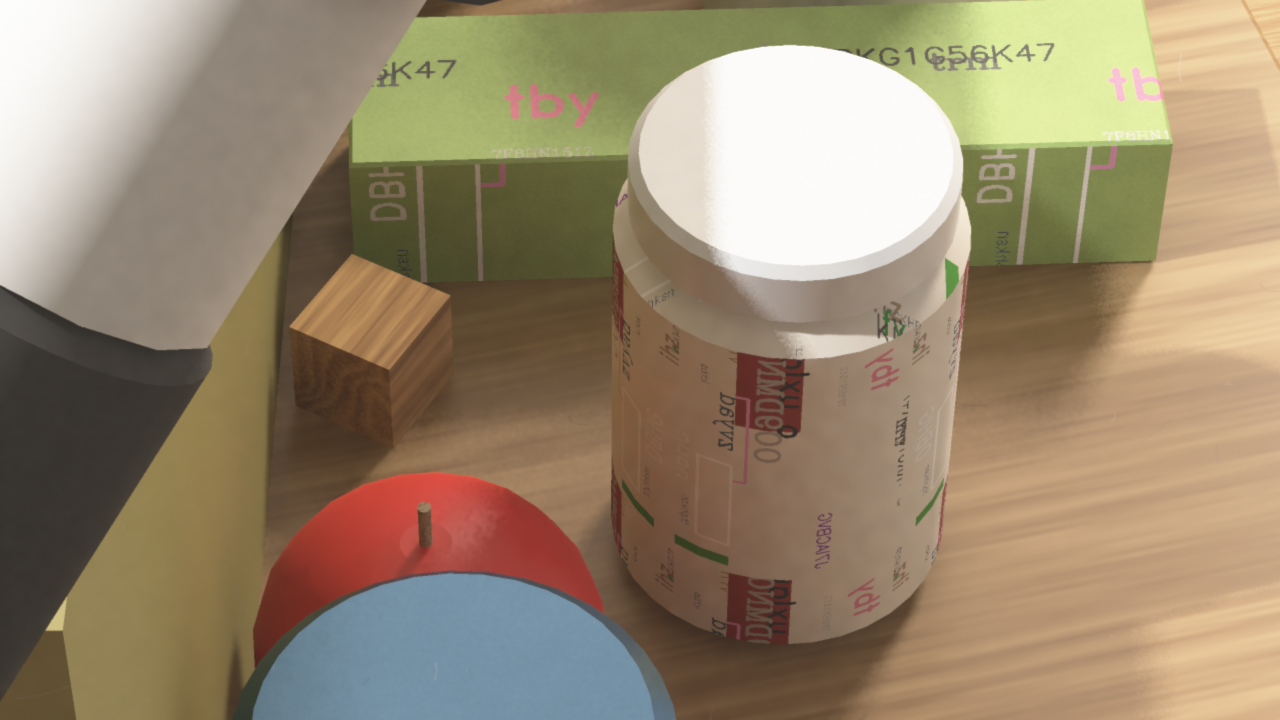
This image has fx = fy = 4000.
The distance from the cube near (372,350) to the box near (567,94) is 7.6 cm.
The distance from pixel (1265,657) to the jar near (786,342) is 13.6 cm.
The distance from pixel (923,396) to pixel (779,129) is 5.9 cm.
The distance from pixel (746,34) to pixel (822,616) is 14.7 cm.
